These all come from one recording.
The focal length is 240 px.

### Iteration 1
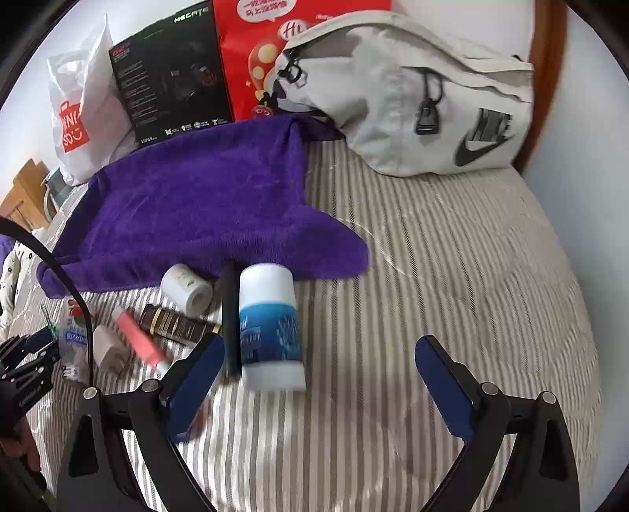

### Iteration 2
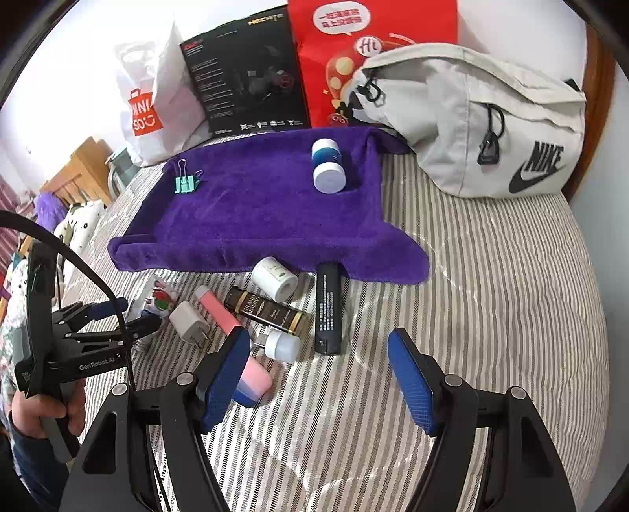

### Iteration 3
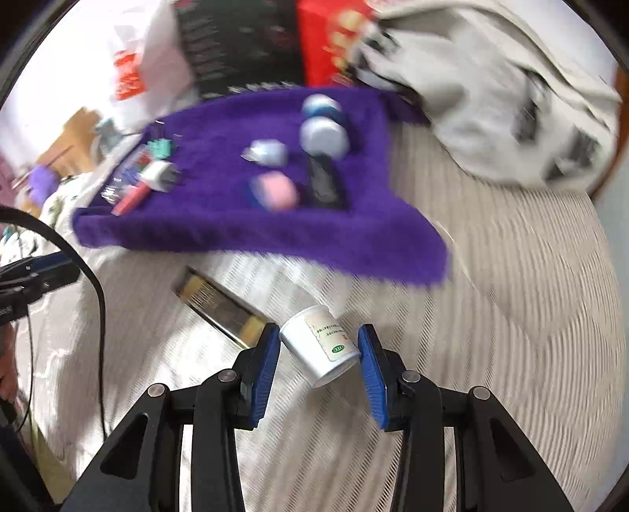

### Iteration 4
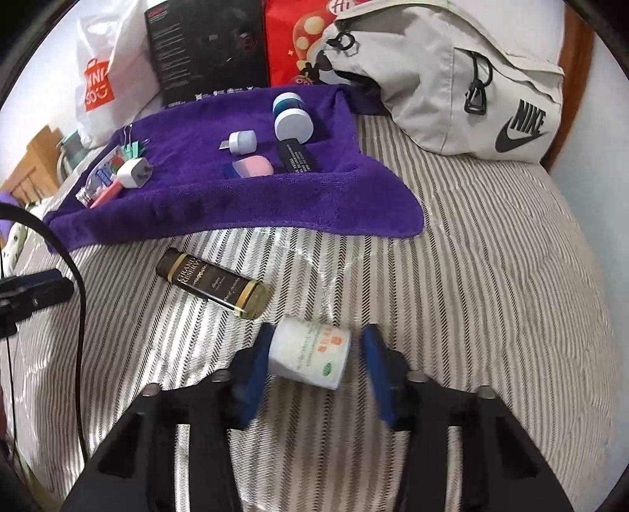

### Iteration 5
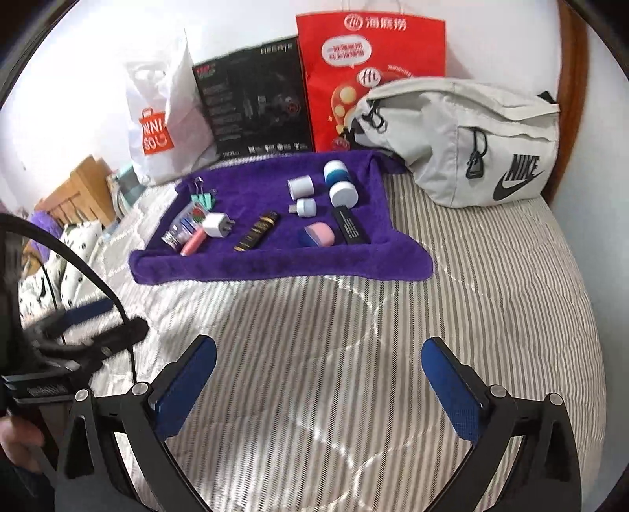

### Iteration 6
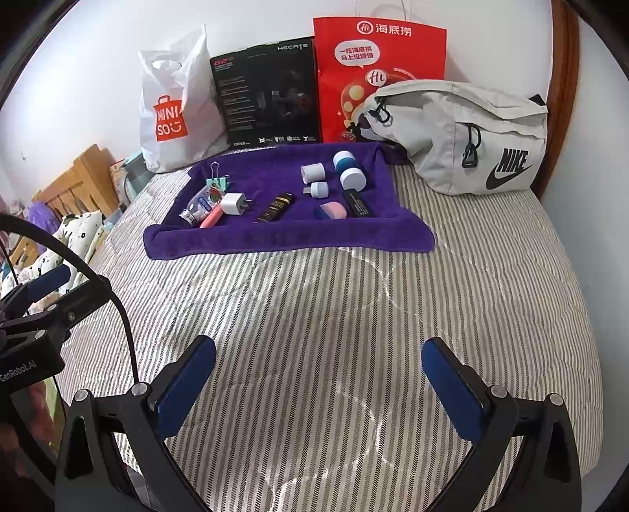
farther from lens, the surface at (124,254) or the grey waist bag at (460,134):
the surface at (124,254)
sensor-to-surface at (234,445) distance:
0.16 m
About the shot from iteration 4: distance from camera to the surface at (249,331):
0.12 m
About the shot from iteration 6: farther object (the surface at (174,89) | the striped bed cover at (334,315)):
the surface at (174,89)
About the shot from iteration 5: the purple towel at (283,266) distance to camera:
0.25 m
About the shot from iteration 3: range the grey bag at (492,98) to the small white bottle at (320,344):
0.21 m
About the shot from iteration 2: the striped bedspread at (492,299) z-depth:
0.18 m
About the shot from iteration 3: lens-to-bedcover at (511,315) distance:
0.13 m
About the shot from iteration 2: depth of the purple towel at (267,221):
0.26 m
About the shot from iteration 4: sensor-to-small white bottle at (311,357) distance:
0.10 m
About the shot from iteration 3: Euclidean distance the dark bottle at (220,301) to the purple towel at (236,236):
0.04 m
